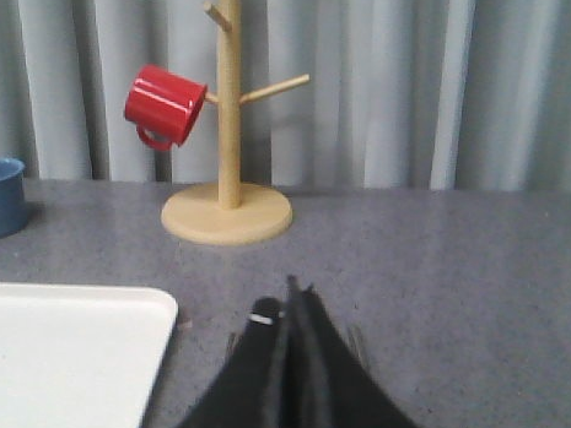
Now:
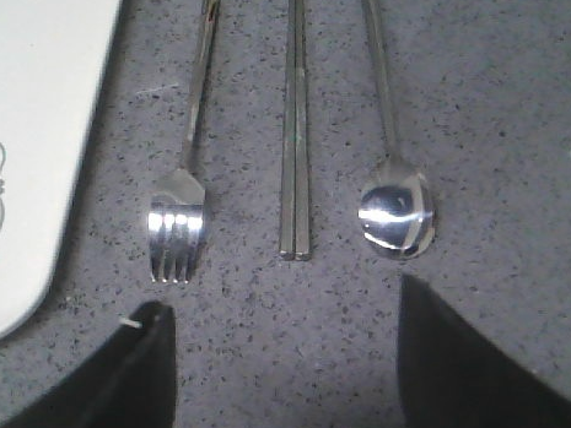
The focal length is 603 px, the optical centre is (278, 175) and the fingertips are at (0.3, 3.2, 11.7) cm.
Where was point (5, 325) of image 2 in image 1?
out of view
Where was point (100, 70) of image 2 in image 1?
[150, 387]
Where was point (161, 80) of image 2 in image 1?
[195, 394]
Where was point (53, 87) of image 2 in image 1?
[112, 401]
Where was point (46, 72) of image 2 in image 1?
[107, 390]
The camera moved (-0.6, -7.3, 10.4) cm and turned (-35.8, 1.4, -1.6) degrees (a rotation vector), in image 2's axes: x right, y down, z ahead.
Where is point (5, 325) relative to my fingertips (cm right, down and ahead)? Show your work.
Match in image 1: out of view, so can't triangulate
Estimated depth ≈ 23.9 cm
Right of the camera = (x - centre x) * depth / focal length = (5 - 278) * 23.9 / 603 = -10.8 cm
Down from the camera = (y - centre y) * depth / focal length = (325 - 175) * 23.9 / 603 = 5.9 cm
Offset = (right, down, depth) - fingertips = (-10.8, 5.9, 23.9) - (0.3, 3.2, 11.7) = (-11.1, 2.7, 12.2) cm
Between the fingers? no
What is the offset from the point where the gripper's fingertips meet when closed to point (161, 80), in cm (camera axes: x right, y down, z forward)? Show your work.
Match in image 1: (195, 394)
Lens distortion: small
With the camera's turn undone = (195, 394) rotated by (35.8, -1.4, 1.6) degrees = (181, 1)
Disparity in y = 1 - 80 = -79 px
Pixels from centre = 1 - 175 = -174 px
Depth = (focal length * move down - pixels from centre * move ahead) / disparity = (603 * (-7.3) - (-174) * 10.4) / (-79) = (-4401.9 - (-1809.6)) / (-79) = -2592.3 / (-79) = 32.8 cm
Right of the camera = (x - centre x) * depth / focal length = (161 - 278) * 32.8 / 603 = -6.4 cm
Down from the camera = (y - centre y) * depth / focal length = (80 - 175) * 32.8 / 603 = -5.2 cm
Offset = (right, down, depth) - fingertips = (-6.4, -5.2, 32.8) - (0.3, 3.2, 11.7) = (-6.7, -8.4, 21.1) cm
Between the fingers? no
